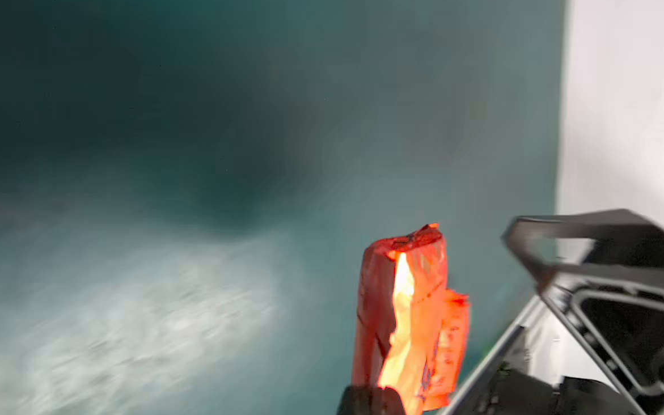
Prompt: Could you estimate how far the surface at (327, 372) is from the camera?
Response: 24.7cm

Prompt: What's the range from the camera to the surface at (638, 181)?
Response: 52.6cm

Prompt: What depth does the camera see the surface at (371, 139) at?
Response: 24.6cm

